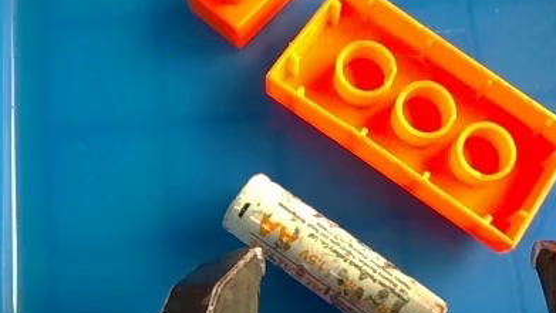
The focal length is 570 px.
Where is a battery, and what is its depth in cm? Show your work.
Position in the image: (346, 273)
Opposite edges: (316, 292), (354, 237)
Size in pixels = sqrt((354 - 316)^2 + (292 - 237)^2) = 67 px
Actual size ≈ 1.4 cm
Depth = focal length * actual size / size in pixels = 570 * 1.4 / 67 = 11.9 cm
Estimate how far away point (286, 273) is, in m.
0.12
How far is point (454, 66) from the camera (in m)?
0.13
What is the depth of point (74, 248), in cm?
12.1
